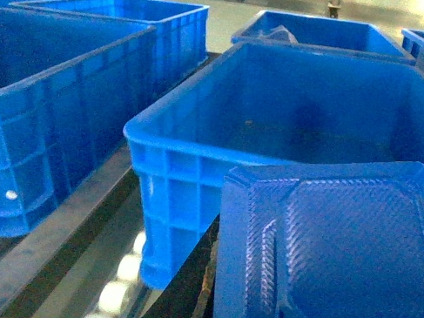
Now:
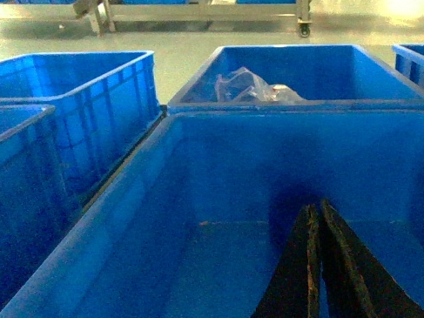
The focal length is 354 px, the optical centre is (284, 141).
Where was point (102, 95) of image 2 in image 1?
[176, 29]
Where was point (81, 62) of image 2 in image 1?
[151, 7]
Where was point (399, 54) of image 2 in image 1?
[405, 36]
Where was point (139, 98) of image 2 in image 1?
[195, 40]
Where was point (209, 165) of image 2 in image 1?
[255, 81]
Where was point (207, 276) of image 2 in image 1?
[246, 148]
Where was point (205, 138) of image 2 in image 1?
[256, 61]
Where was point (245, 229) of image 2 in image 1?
[273, 130]
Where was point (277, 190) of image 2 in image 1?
[298, 106]
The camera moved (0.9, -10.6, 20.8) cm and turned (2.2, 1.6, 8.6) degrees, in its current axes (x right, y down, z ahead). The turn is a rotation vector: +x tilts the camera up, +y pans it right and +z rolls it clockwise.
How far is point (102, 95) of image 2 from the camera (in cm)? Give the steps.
In image 1: (176, 29)
Lens distortion: small
With the camera's turn undone = (176, 29) rotated by (-2.2, -1.6, -8.6) degrees = (152, 61)
Shift in x = 152 - 102 = 50 px
Pixels from centre = 152 - 284 = -132 px
Depth = (focal length * move right - pixels from centre * move ahead) / shift = (354 * 0.9 - (-132) * 20.8) / 50 = (318.6 - (-2745.6)) / 50 = 3064.2 / 50 = 61.3 cm
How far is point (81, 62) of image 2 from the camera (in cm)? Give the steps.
In image 1: (151, 7)
Lens distortion: small
With the camera's turn undone = (151, 7) rotated by (-2.2, -1.6, -8.6) degrees = (124, 43)
Shift in x = 124 - 81 = 43 px
Pixels from centre = 124 - 284 = -160 px
Depth = (focal length * move right - pixels from centre * move ahead) / shift = (354 * 0.9 - (-160) * 20.8) / 43 = (318.6 - (-3328)) / 43 = 3646.6 / 43 = 84.8 cm
